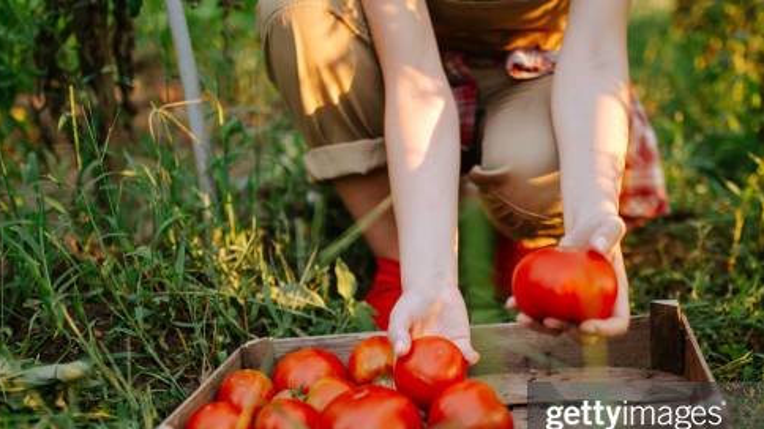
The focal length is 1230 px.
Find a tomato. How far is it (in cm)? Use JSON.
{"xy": [565, 284], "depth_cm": 103.4}
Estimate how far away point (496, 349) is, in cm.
120.4
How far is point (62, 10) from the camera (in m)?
1.442
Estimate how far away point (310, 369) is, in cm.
112.1
